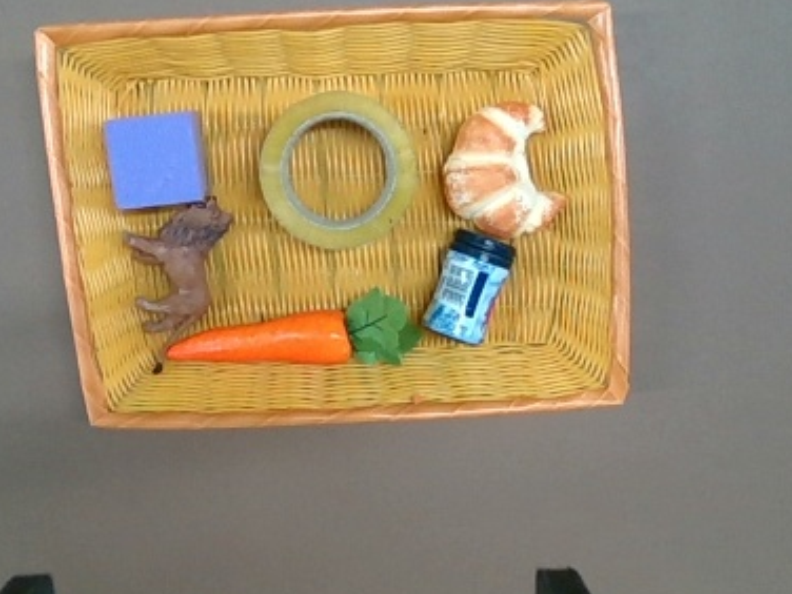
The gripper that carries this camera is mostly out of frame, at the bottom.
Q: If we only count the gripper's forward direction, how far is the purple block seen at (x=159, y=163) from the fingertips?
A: The purple block seen at (x=159, y=163) is 16.0 in ahead.
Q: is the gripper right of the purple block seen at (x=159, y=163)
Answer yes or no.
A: Yes.
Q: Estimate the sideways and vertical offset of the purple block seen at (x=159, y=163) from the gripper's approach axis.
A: In the end effector's frame, pointing the fingers straight at the purple block seen at (x=159, y=163) calls for a shift of 4.6 in to the left and 3.9 in up.
